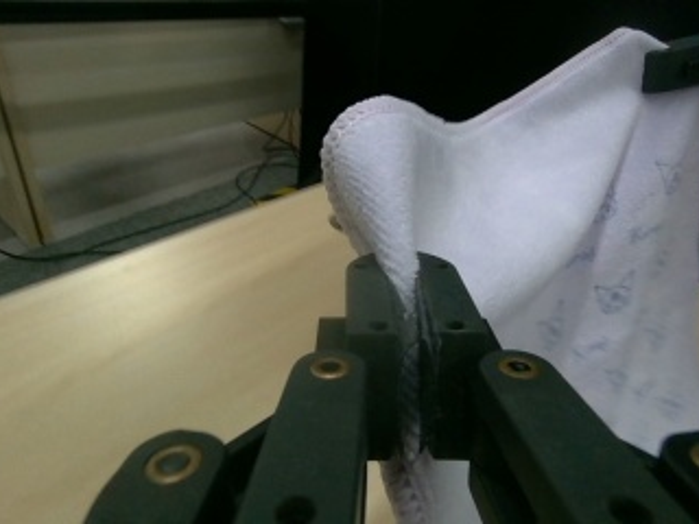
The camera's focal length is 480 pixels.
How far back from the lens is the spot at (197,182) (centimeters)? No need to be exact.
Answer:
187 cm.
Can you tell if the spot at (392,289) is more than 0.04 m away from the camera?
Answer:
Yes.
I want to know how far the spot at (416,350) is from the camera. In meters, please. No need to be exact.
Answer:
0.09 m.
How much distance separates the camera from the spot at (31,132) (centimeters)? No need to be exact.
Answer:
124 cm.
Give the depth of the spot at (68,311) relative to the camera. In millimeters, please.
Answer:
379 mm.
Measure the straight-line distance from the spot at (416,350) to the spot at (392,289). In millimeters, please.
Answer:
13 mm.
